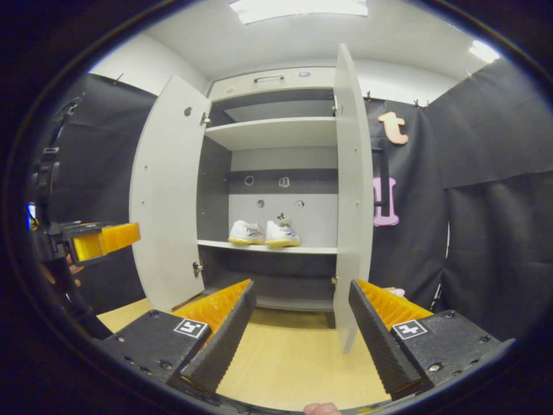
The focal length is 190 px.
Given the point at (218, 135) and the point at (185, 150), return the one closer to the camera.
Answer:
The point at (185, 150).
how far between the point at (218, 135) and the point at (185, 150)
Roughly is fine. Don't use digits.
Answer:
Seven inches.
In three-dimensional space, how far apart are the point at (245, 235) and the point at (259, 235)? Roughly is fine. Don't use digits.
Answer:
Two inches.
Which is at a greater distance from the camera, the point at (386, 238) or the point at (259, 235)?
Answer:
The point at (386, 238).
Is it the case that the point at (227, 226) lies farther from the camera than the point at (245, 235)?
Answer:
Yes.
Work out how far the point at (256, 256) is from the camera's viewpoint. Roughly is fine. Don't use digits.
Answer:
Thirty-one inches.
